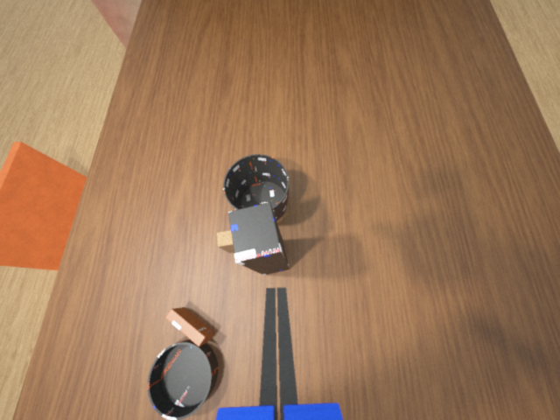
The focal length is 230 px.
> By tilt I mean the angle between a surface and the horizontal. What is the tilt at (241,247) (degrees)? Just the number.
0
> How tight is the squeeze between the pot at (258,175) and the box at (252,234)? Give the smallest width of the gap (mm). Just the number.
32
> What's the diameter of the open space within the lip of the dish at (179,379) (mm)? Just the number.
102
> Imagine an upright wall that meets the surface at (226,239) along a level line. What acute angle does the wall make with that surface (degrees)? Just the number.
90
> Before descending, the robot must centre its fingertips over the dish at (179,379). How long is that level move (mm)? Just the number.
233
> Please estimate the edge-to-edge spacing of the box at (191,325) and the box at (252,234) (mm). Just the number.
138
